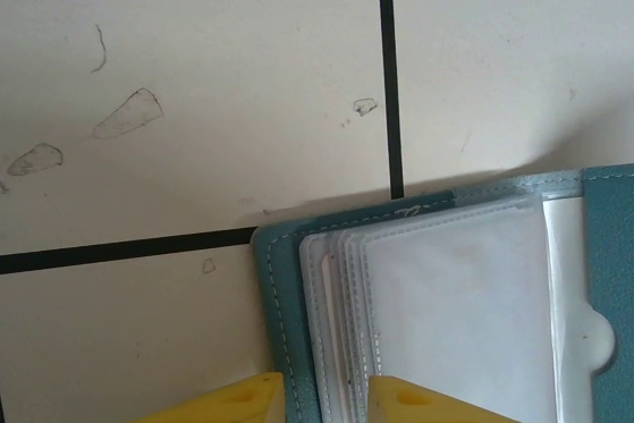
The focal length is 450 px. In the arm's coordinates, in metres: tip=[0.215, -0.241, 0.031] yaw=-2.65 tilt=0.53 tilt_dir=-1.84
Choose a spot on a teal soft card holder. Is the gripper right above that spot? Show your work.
Teal soft card holder: pixel (633, 202)
Going straight down, the gripper lands at: (299, 366)
Error right in the image: about 0.091 m
Error up in the image: about 0.040 m
Image right, in the arm's axes = (cos(yaw), sin(yaw)) = (cos(-2.65), sin(-2.65)) = (-0.882, -0.472)
Image up, in the arm's axes = (-sin(yaw), cos(yaw)) = (0.472, -0.882)
Move = error right * image right + error up * image up = 0.091 * (-0.882, -0.472) + 0.040 * (0.472, -0.882) = (-0.061, -0.078) m
New position = tip + move = (0.215, -0.241) + (-0.061, -0.078) = (0.154, -0.319) m
Length of the move = sqrt((-0.061)^2 + (-0.078)^2) = 0.099 m
Lined up (within 0.02 m)? 0.099 >= 0.02, so no
